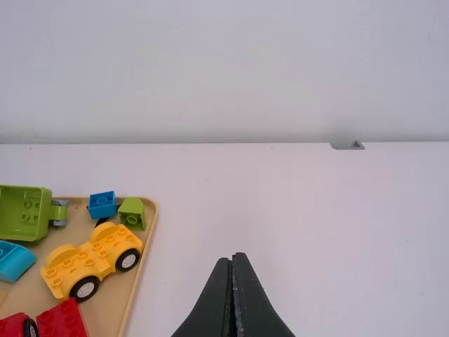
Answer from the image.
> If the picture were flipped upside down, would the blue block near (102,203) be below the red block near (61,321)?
Yes
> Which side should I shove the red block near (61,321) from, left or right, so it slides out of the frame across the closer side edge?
Right
